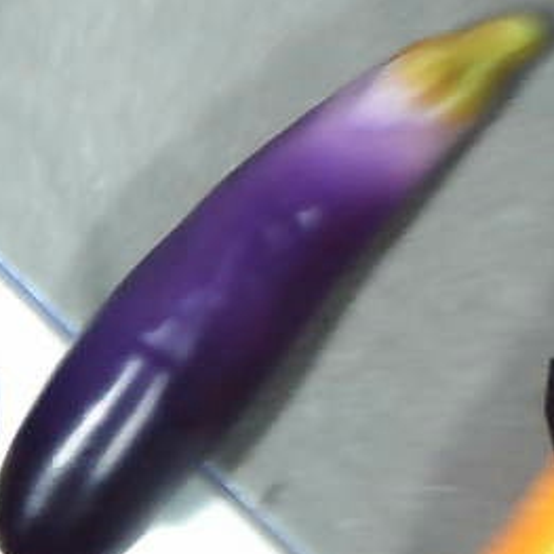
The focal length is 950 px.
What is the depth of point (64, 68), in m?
0.31
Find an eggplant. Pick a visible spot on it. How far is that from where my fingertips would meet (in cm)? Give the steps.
Where the fingertips would meet: pixel (279, 389), depth ~ 12.3 cm
Eggplant: pixel (255, 270), depth ~ 23.8 cm
Forward = object depth - fingertip depth = 23.8 - 12.3 = 11.5 cm
Right of the fingertips ~ -0.5 cm
Down from the fingertips ~ -0.2 cm
Total distance = sqrt(forward**2 + right**2 + down**2) = sqrt(11.5**2 + (-0.5)**2 + (-0.2)**2) = 11.5 cm
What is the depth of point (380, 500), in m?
0.25
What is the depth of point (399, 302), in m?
0.26
